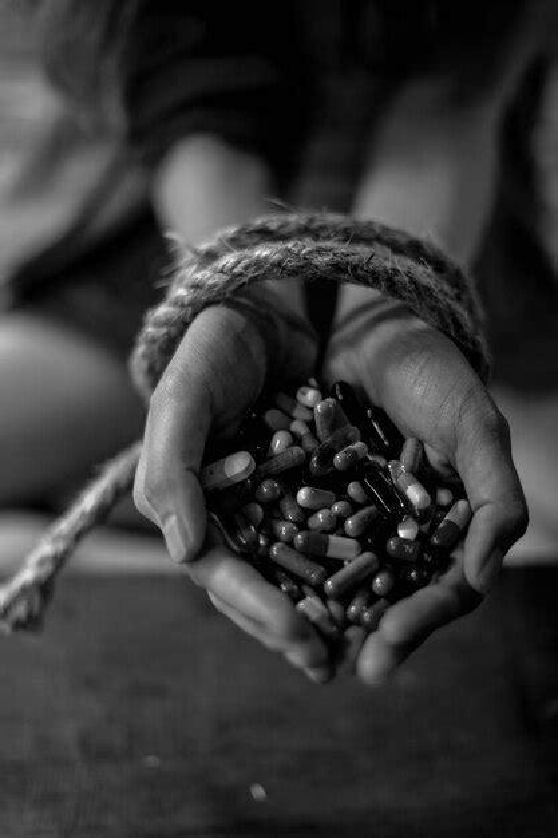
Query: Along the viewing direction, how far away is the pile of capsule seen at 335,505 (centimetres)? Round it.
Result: Roughly 44 centimetres.
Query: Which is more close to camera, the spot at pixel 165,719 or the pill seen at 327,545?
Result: The pill seen at 327,545 is nearer.
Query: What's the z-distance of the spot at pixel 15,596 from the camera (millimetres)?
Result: Approximately 483 millimetres.
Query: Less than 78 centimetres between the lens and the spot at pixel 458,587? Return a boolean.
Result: true
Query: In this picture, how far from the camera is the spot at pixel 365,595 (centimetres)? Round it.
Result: 42 centimetres from the camera.
